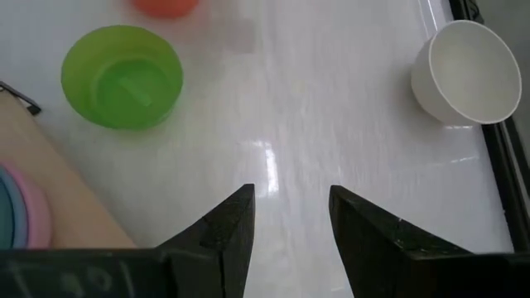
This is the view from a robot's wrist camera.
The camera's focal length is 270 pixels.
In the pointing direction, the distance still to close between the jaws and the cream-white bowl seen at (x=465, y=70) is 33.2 centimetres.
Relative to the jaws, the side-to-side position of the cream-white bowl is 29.7 centimetres right.
